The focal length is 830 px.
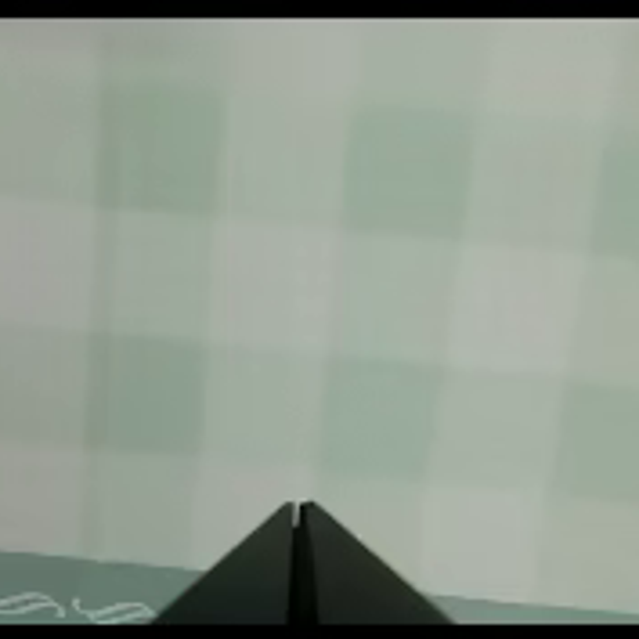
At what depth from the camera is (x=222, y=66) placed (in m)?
0.280

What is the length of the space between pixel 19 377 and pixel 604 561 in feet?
0.737

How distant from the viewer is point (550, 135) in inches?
11.23

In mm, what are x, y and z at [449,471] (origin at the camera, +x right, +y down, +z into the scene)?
(47, 55, 301)

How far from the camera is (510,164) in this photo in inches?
11.27

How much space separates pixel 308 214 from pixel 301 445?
0.271 feet

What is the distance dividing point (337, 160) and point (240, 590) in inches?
7.05

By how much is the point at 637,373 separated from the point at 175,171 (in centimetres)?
17.7

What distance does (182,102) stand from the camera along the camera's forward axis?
11.11 inches

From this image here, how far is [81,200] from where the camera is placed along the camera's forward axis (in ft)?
0.940

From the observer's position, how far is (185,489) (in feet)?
0.984

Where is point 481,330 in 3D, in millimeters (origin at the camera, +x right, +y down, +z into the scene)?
(57, 4, 294)

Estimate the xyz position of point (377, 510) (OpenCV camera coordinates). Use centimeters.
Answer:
(2.1, 7.0, 30.2)

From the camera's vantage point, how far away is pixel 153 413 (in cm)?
29.6

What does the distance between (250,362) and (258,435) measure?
0.027m

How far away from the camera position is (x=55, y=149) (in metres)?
0.283

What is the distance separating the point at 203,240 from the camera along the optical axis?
290 mm

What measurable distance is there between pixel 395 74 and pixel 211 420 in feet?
0.444
